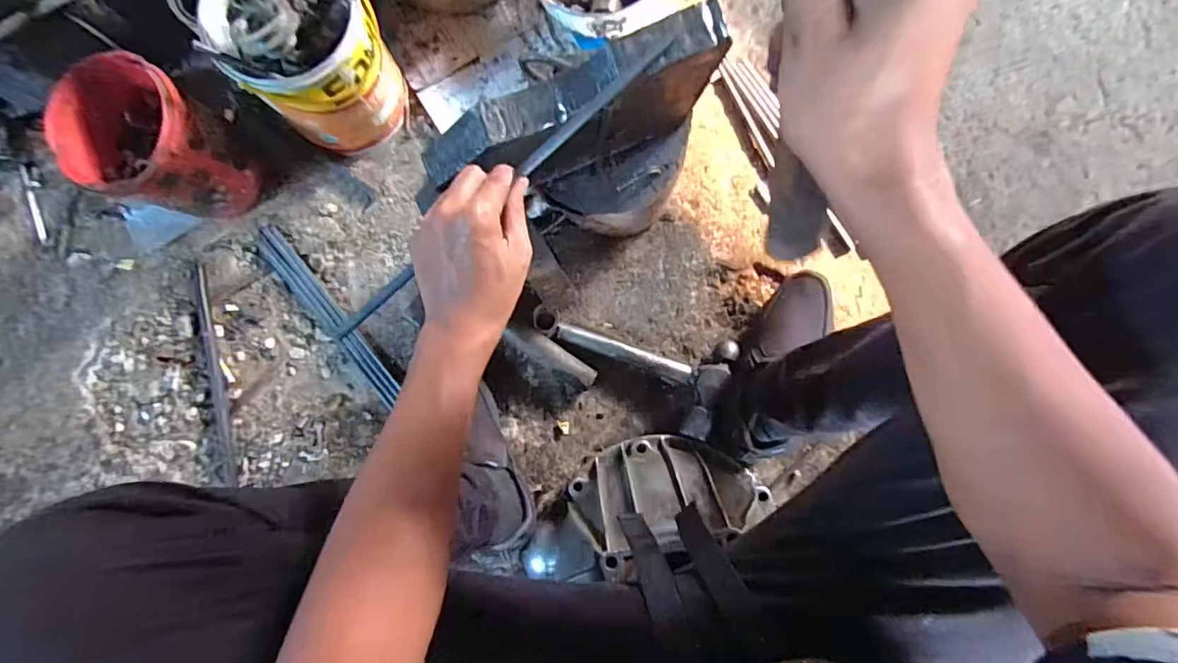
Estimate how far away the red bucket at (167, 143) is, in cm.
67.7
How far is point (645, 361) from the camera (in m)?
0.69
